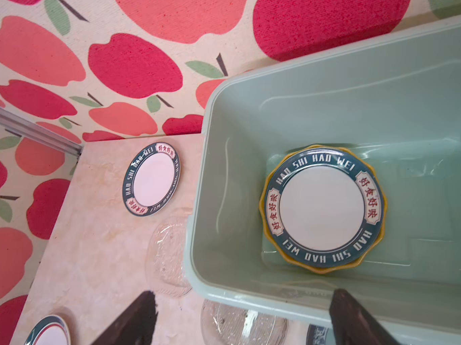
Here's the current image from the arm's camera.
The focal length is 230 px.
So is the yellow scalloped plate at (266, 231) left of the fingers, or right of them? right
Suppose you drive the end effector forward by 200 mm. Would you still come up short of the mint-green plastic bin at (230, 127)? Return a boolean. True
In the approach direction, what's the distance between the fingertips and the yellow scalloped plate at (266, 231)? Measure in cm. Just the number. 24.0
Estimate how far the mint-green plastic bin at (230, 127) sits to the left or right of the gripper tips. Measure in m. left: 0.014
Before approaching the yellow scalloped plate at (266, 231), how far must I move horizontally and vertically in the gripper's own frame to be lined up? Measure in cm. right: 4.4, then down: 16.7
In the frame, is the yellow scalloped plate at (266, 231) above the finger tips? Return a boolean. True
